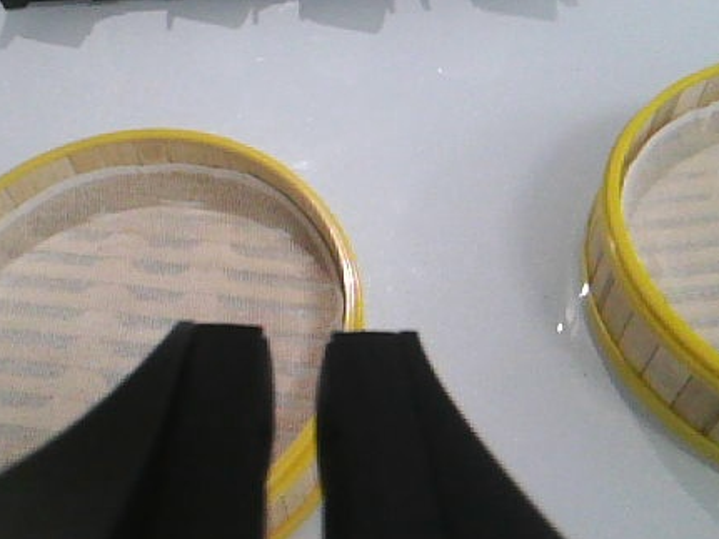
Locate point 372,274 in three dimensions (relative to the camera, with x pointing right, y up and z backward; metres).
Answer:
(0.007, -0.003, -0.457)

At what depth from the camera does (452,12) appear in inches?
22.07

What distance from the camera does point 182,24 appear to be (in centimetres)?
56.3

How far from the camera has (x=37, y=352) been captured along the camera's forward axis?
0.407 meters

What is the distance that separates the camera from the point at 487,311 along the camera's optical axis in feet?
1.441

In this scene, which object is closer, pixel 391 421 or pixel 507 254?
pixel 391 421

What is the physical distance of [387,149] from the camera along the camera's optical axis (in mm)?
500

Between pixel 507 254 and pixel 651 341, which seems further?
pixel 507 254

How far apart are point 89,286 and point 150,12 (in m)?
0.242

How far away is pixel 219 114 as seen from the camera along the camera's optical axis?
51.9 cm

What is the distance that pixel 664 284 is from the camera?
0.408m

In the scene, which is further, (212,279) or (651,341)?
(212,279)

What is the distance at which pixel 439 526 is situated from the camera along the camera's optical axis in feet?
0.256

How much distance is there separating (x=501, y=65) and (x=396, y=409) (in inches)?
18.44

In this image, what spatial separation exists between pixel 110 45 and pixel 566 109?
31.0cm

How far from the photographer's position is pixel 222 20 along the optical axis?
564mm

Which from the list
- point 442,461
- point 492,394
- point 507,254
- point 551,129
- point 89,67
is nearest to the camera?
point 442,461

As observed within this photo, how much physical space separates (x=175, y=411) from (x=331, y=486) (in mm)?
21

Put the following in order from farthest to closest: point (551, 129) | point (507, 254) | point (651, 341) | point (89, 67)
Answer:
point (89, 67) → point (551, 129) → point (507, 254) → point (651, 341)

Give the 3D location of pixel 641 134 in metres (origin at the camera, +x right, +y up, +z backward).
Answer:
(0.142, 0.069, -0.421)

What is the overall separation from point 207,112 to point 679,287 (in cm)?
29.6

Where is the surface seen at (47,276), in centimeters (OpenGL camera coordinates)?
(-16.6, -0.4, -42.9)

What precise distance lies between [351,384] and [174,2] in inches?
21.02
